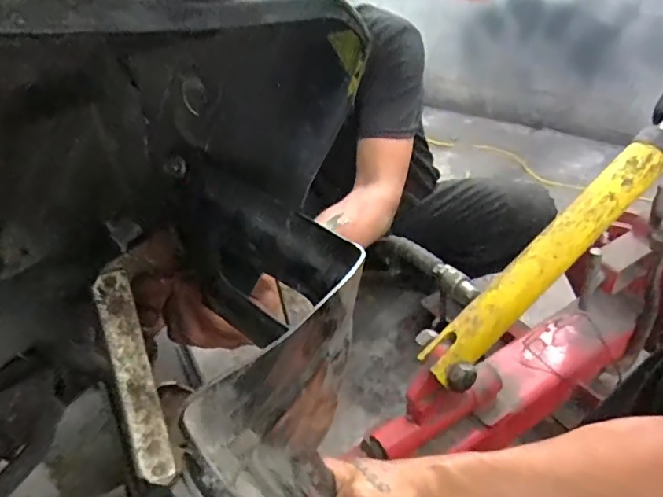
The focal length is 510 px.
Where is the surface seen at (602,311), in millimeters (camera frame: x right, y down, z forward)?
(445, 104, 827)

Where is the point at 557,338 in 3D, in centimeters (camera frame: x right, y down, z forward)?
(37.0, 14.7, 82.7)

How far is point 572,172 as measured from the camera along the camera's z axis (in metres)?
1.610

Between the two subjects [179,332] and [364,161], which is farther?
[364,161]

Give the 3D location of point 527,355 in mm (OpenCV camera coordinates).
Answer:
(311, 169, 803)

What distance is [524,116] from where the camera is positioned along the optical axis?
1.830 metres

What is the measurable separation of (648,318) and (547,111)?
1158mm

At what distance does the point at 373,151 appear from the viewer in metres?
0.691

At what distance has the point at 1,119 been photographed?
1.277ft

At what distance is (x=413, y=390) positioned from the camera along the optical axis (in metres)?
0.661

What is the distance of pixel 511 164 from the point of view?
165.8 centimetres

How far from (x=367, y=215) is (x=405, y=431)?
29.4cm

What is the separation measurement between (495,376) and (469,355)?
0.115 m

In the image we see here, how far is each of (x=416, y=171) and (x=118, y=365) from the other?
0.729 meters

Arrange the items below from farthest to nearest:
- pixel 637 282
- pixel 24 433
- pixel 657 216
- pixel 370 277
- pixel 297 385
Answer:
1. pixel 370 277
2. pixel 637 282
3. pixel 657 216
4. pixel 24 433
5. pixel 297 385

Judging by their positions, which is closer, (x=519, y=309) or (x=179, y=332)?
(x=179, y=332)

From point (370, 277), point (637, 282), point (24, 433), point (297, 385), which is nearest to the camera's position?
point (297, 385)

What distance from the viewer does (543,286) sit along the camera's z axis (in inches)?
25.59

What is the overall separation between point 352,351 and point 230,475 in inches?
38.60

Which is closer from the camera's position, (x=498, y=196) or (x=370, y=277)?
(x=498, y=196)

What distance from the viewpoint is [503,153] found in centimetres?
164.8

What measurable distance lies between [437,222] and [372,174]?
26.6 centimetres

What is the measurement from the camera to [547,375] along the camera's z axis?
77.3 cm
